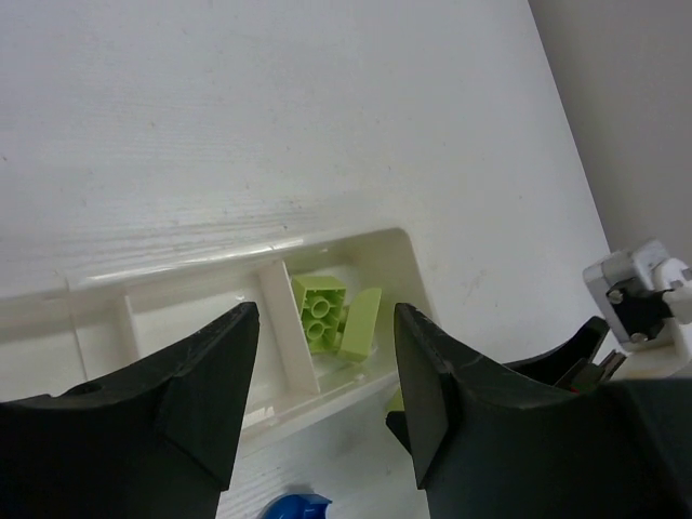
**Question:** lateral delta fingertips to the white divided tray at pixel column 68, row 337
In m, please. Answer in a sentence.
**Answer:** The lateral shift required before the jaws line up with the white divided tray is 0.139m to the left.

**Question:** what's the side-to-side gap from the fingers to the lime-green two-stud plastic brick at pixel column 318, row 294
In m, please. Answer in a sentence.
**Answer:** To line the gripper up with the lime-green two-stud plastic brick at pixel column 318, row 294, it needs to move 0.013m to the left.

**Question:** Would the hand remain short of the lime-green two-stud plastic brick at pixel column 318, row 294 following a 0.03m forward move along its axis? (Y/N)
**Answer:** Y

**Question:** How far forward is the white divided tray, measured from the fingertips along where the gripper points? In m, please. Answer in a sentence.
**Answer:** The axial distance from the jaws to the white divided tray is 0.027m.

